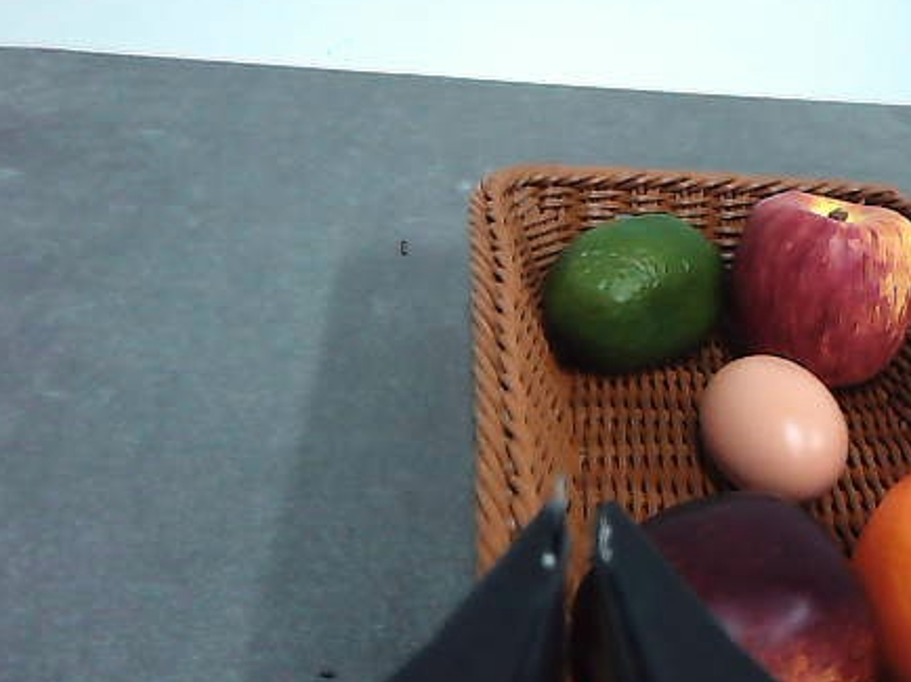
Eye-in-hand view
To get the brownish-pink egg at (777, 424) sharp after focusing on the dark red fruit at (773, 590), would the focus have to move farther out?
yes

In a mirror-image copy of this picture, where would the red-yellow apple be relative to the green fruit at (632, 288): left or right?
left

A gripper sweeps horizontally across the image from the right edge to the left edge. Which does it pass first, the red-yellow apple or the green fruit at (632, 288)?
the red-yellow apple

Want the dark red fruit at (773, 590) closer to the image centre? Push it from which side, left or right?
right

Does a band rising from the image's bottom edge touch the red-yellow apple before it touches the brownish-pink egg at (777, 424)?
no

